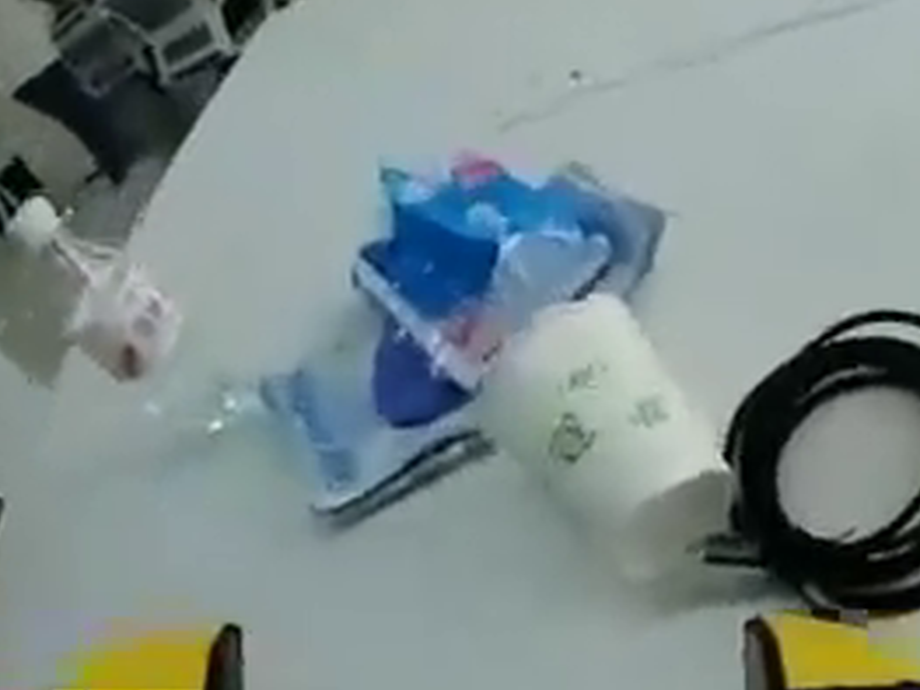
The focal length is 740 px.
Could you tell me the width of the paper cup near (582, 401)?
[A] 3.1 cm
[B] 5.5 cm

[B]

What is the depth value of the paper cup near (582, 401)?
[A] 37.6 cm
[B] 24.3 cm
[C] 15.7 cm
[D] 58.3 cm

[B]

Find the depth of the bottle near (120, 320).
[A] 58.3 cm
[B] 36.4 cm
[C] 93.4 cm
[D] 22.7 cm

[B]

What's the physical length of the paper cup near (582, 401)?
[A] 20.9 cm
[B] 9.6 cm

[B]

